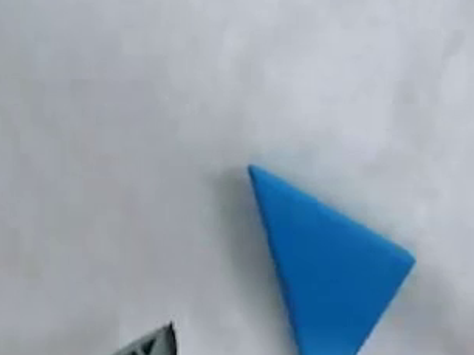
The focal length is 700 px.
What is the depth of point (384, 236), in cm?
12.6
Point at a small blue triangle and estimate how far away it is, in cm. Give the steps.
Location: (340, 273)
Edges: (282, 288), (409, 253)
Size in pixels = √((409 - 282)² + (288 - 253)²) = 132 px
Physical size ≈ 2.2 cm
Distance = focal length · physical size / size in pixels = 700 · 2.2 / 132 = 11.7 cm
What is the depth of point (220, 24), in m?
0.120
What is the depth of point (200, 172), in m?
0.124
